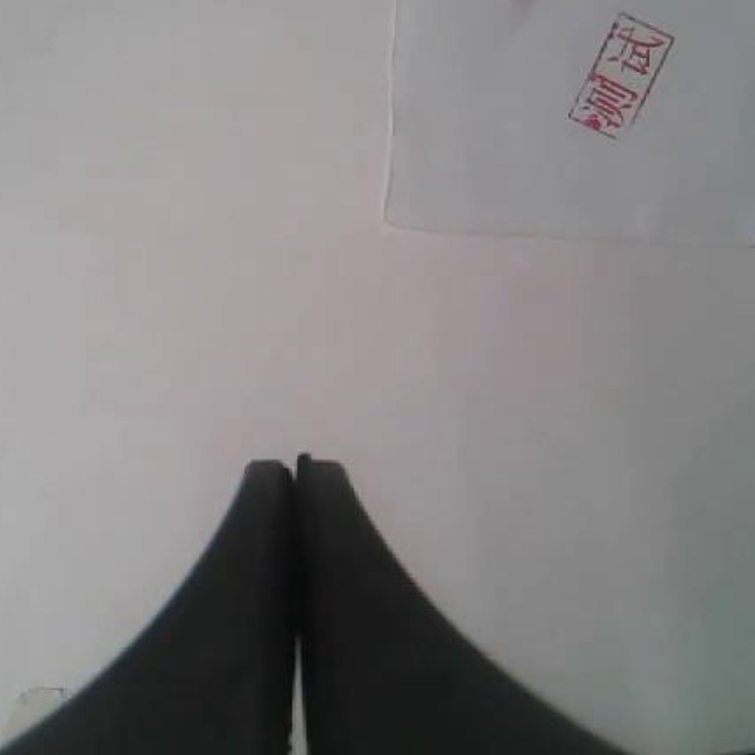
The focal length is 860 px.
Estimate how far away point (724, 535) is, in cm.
25.9
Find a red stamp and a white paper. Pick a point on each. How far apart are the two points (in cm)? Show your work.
Red stamp: pixel (632, 55), depth ≈ 28.1 cm
White paper: pixel (718, 143), depth ≈ 27.8 cm
Difference across the image ≈ 3.9 cm
Depth difference = 28.1 - 27.8 = 0.3 cm
Distance = sqrt(difference across the image^2 + depth difference^2) = sqrt(3.9^2 + 0.3^2) = 3.9 cm
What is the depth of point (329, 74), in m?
0.277
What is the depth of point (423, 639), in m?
0.075
